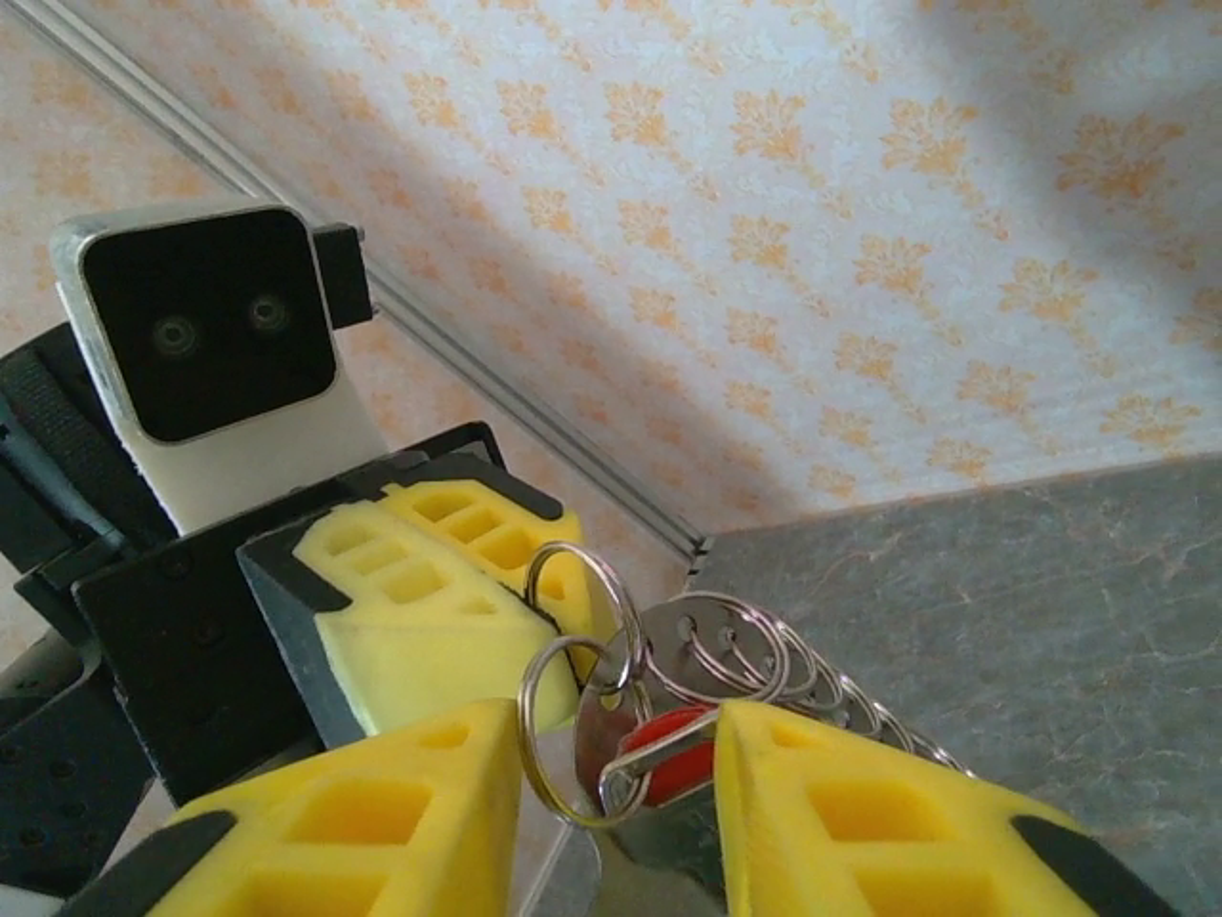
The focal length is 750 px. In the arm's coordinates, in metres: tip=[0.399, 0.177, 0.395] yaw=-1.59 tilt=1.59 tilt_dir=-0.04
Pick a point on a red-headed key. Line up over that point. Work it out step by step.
Red-headed key: pixel (669, 767)
Spot straight below the gripper: (669, 767)
Offset right in the image ≈ -0.001 m
Offset up in the image ≈ 0.003 m
Image right, in the arm's axes = (cos(yaw), sin(yaw)) = (cos(-1.59), sin(-1.59)) = (-0.019, -1.000)
Image up, in the arm's axes = (-sin(yaw), cos(yaw)) = (1.000, -0.019)
Move = offset right * image right + offset up * image up = -0.001 * (-0.019, -1.000) + 0.003 * (1.000, -0.019) = (0.003, 0.001) m
New position = tip + move = (0.399, 0.177) + (0.003, 0.001) = (0.402, 0.178) m
Distance to move = sqrt(0.003^2 + 0.001^2) = 0.003 m
Lined up before moving (within 0.02 m)? 0.003 < 0.02, so yes
